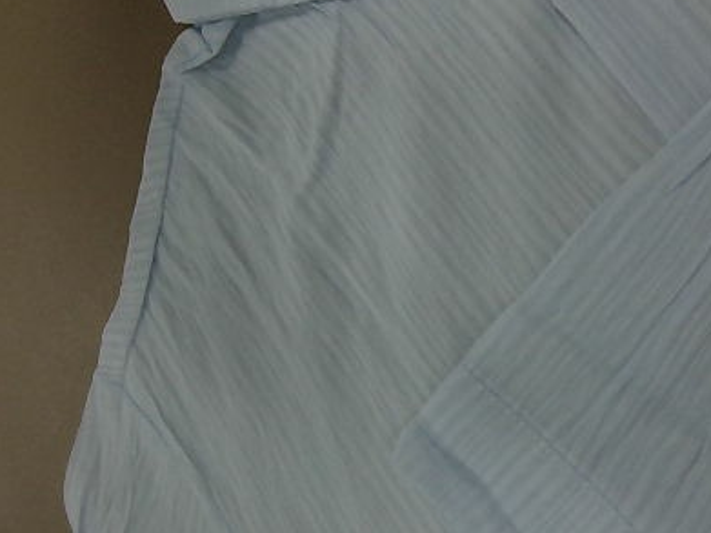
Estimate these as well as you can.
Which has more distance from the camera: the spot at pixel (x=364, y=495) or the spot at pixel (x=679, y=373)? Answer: spot at pixel (x=364, y=495)
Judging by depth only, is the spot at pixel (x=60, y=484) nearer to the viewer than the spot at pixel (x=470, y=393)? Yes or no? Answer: No
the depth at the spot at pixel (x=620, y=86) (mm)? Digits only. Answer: 247
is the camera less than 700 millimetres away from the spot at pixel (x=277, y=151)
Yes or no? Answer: Yes
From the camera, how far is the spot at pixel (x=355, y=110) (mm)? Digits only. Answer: 298
